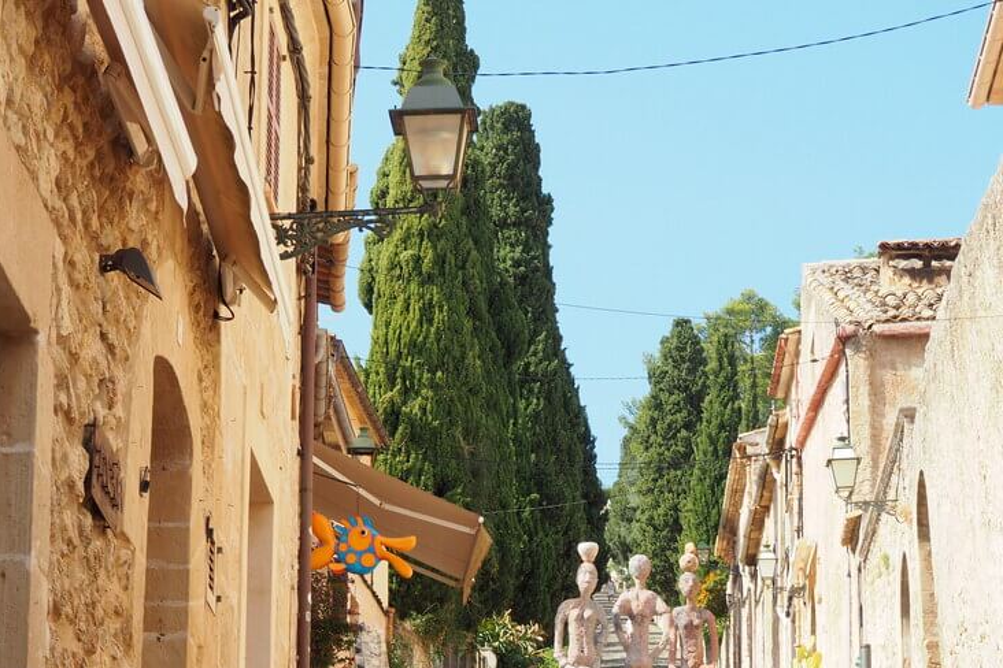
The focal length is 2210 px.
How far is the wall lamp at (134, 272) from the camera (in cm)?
749.6
